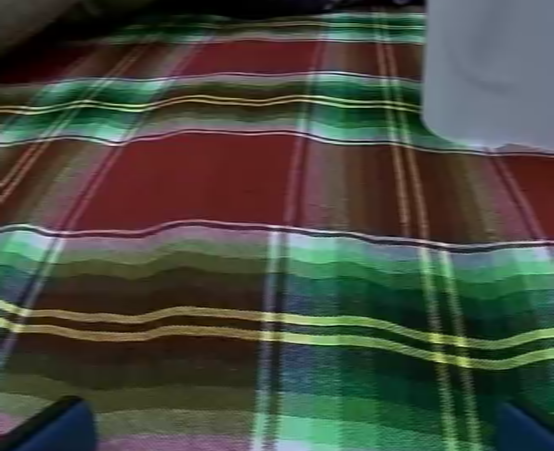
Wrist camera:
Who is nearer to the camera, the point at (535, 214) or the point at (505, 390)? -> point at (505, 390)
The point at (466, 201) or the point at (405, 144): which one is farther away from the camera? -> point at (405, 144)
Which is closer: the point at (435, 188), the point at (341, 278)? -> point at (341, 278)
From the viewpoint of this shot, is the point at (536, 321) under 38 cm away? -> yes
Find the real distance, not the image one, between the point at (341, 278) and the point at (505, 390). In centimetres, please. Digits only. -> 6.0
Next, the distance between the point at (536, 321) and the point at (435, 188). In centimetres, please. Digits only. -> 7.9
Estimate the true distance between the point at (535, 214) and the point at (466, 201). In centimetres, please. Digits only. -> 2.7
